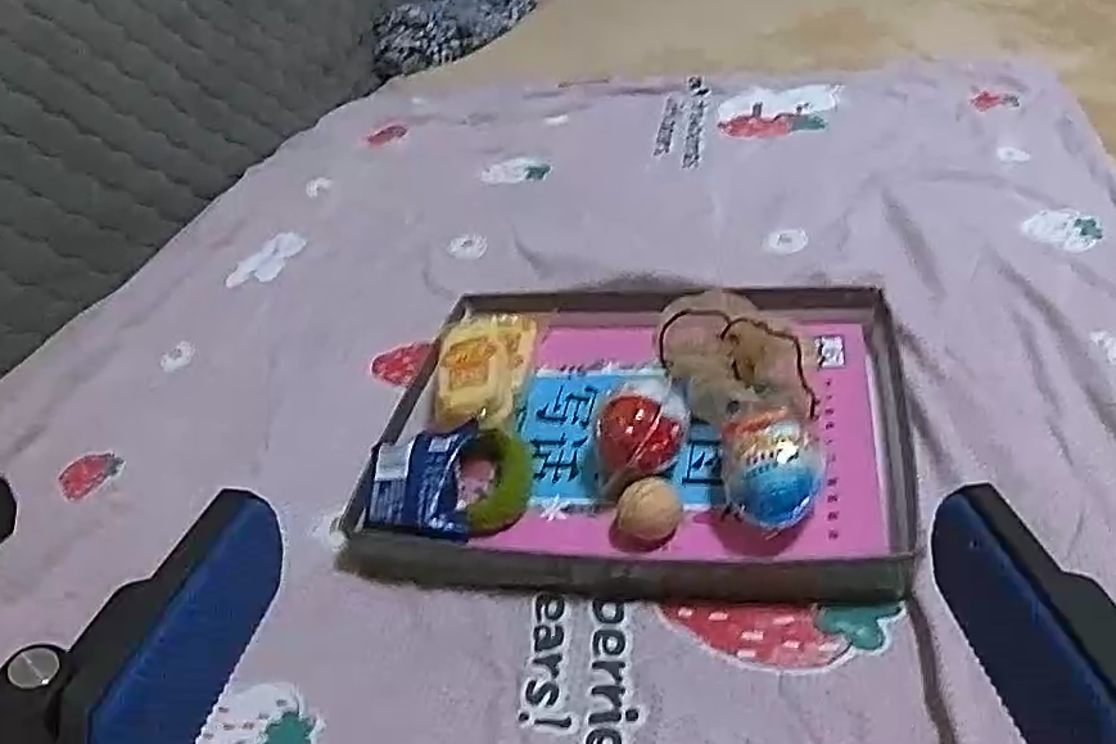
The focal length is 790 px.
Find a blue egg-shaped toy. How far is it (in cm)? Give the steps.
Location: (772, 460)
Edge pixels: (722, 470), (823, 470)
Apparent size = 823 − 722 = 101 px
Actual size ≈ 5.2 cm
Depth = focal length × actual size ÷ apparent size = 790 × 5.2 ÷ 101 = 40.7 cm
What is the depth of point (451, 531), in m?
0.39
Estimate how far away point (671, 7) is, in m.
1.43
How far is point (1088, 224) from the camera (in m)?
0.58
